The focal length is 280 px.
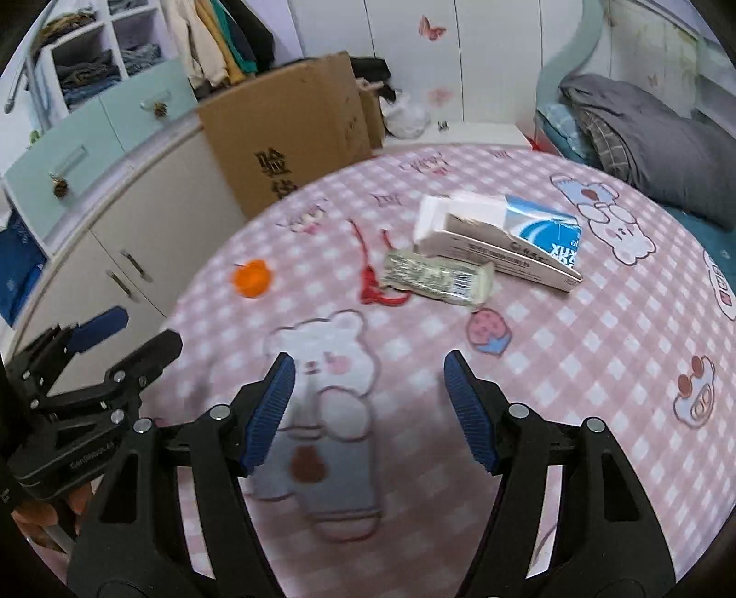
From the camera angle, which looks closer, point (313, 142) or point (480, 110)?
point (313, 142)

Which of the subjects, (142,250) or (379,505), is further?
(142,250)

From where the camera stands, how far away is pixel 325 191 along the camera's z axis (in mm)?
285

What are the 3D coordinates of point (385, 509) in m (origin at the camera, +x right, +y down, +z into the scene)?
(0.007, 0.103, 0.099)

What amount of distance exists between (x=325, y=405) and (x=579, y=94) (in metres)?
1.35

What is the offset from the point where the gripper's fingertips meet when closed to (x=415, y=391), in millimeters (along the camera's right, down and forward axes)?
(22, 19, 7)

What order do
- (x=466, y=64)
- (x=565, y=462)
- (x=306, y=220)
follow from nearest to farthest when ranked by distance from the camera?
(x=565, y=462), (x=306, y=220), (x=466, y=64)

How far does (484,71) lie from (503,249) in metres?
1.32

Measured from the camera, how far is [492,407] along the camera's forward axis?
0.254ft

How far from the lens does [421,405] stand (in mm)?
131

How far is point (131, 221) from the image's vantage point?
543 millimetres

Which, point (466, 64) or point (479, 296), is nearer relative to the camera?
point (479, 296)

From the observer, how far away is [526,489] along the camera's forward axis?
1.73 inches

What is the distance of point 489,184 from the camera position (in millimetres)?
245

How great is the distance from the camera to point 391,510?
0.10 metres

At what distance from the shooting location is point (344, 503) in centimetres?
10.3

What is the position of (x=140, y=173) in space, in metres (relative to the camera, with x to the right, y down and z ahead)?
(-0.629, -0.299, 0.544)

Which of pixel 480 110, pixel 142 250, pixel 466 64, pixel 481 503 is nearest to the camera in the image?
pixel 481 503

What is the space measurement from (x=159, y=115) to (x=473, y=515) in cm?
110.0

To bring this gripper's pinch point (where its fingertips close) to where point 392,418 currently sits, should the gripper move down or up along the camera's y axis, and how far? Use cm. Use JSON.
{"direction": "down", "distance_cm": 3.1}

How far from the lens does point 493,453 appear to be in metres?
0.06

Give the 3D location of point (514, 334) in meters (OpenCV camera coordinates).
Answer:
(0.082, 0.029, 0.145)

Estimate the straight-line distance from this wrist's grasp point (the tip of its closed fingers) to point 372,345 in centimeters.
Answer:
3.0

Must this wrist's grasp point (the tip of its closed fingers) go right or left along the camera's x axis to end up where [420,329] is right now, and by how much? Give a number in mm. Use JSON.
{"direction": "right", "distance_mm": 28}

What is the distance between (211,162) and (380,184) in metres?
0.83

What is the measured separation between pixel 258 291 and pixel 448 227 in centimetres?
14.3

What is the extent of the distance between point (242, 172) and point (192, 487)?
931mm
